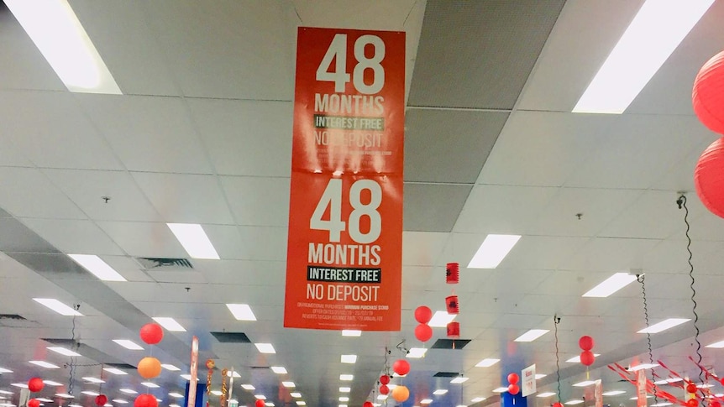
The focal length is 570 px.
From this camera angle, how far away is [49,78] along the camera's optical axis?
140 inches

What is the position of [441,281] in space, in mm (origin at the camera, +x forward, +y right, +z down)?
(7332, 1017, 1001)

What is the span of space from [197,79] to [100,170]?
1.71m

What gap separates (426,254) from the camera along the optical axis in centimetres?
641

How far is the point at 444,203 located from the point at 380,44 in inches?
98.1

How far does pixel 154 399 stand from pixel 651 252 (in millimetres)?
7894

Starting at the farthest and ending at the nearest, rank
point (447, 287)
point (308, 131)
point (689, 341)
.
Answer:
point (689, 341)
point (447, 287)
point (308, 131)

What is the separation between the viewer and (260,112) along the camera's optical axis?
3820 mm

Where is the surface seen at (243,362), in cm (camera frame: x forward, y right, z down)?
(1351, -280, 375)

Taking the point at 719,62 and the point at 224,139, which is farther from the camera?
the point at 224,139

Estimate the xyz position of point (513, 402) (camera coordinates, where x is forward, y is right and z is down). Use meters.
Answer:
(15.71, 4.16, 5.46)

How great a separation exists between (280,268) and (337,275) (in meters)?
4.33

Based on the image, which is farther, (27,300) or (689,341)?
(689,341)

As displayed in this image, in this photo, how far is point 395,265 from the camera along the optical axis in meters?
2.77

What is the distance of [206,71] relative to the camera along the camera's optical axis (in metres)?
3.45

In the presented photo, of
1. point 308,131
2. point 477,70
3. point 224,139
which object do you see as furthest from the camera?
point 224,139

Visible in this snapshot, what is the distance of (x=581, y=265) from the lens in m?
6.63

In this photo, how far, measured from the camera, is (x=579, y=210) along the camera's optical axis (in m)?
5.19

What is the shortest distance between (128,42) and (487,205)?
10.7 feet

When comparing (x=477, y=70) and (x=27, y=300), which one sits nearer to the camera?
(x=477, y=70)

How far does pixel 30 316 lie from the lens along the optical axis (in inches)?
381

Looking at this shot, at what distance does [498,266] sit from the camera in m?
6.71

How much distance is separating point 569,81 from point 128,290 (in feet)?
22.2
